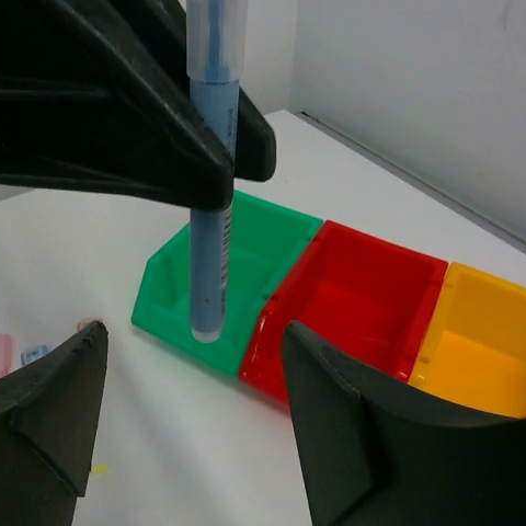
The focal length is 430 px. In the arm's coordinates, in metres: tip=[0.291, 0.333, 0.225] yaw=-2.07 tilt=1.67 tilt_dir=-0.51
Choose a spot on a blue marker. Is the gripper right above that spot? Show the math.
Blue marker: pixel (215, 21)
Going straight down, the gripper lands at: (194, 333)
Error right in the image ≈ 0.010 m
Error up in the image ≈ 0.000 m
Image right, in the arm's axes = (cos(yaw), sin(yaw)) = (cos(-2.07), sin(-2.07)) = (-0.479, -0.878)
Image up, in the arm's axes = (-sin(yaw), cos(yaw)) = (0.878, -0.479)
Move = error right · image right + error up · image up = 0.010 · (-0.479, -0.878) + 0.000 · (0.878, -0.479) = (-0.005, -0.009) m
Target = tip + move = (0.291, 0.333) + (-0.005, -0.009) = (0.286, 0.324) m
Distance to move = √((-0.005)² + (-0.009)²) = 0.010 m
Lined up (within 0.02 m)? 0.010 < 0.02, so yes
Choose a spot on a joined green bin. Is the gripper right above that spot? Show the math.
Joined green bin: pixel (272, 235)
Going straight down, the gripper lands at: (194, 333)
Error right in the image ≈ 0.074 m
Error up in the image ≈ 0.278 m
Image right, in the arm's axes = (cos(yaw), sin(yaw)) = (cos(-2.07), sin(-2.07)) = (-0.479, -0.878)
Image up, in the arm's axes = (-sin(yaw), cos(yaw)) = (0.878, -0.479)
Move = error right · image right + error up · image up = 0.074 · (-0.479, -0.878) + 0.278 · (0.878, -0.479) = (0.209, -0.198) m
Target = tip + move = (0.291, 0.333) + (0.209, -0.198) = (0.500, 0.135) m
Distance to move = √(0.209² + (-0.198)²) = 0.288 m
Lined up (within 0.02 m)? 0.288 ≥ 0.02, so no
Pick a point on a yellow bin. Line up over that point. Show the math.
Yellow bin: pixel (481, 358)
Going straight down, the gripper lands at: (194, 333)
Error right in the image ≈ 0.252 m
Error up in the image ≈ 0.136 m (measured parallel to the ground, though from here the point appears below the landing spot)
Image right, in the arm's axes = (cos(yaw), sin(yaw)) = (cos(-2.07), sin(-2.07)) = (-0.479, -0.878)
Image up, in the arm's axes = (-sin(yaw), cos(yaw)) = (0.878, -0.479)
Move = error right · image right + error up · image up = 0.252 · (-0.479, -0.878) + 0.136 · (0.878, -0.479) = (-0.001, -0.286) m
Target = tip + move = (0.291, 0.333) + (-0.001, -0.286) = (0.290, 0.047) m
Distance to move = √((-0.001)² + (-0.286)²) = 0.286 m
Lined up already (within 0.02 m)? 0.286 ≥ 0.02, so no
